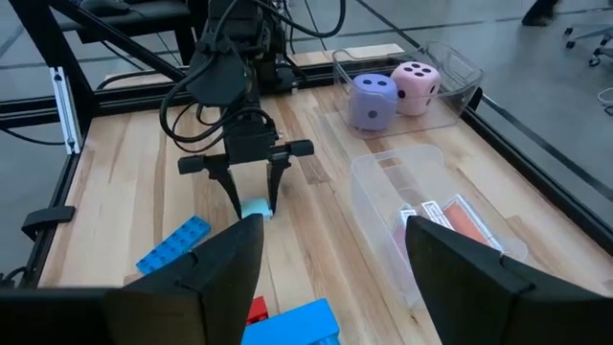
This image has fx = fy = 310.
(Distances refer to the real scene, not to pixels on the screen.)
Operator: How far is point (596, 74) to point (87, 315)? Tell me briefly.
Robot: Roughly 3825 mm in a straight line.
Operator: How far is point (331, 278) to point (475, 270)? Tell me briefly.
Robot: Roughly 338 mm in a straight line.
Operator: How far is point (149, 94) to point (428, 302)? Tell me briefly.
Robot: Roughly 710 mm in a straight line.
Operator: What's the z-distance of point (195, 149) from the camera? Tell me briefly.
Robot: The camera is 559 mm from point (195, 149).
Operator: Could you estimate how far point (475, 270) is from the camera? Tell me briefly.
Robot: Looks like 69 mm.
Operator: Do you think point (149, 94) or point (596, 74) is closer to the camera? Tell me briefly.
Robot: Point (149, 94).
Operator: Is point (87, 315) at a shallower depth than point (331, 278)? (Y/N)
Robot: Y
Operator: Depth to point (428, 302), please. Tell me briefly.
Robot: Approximately 91 mm.
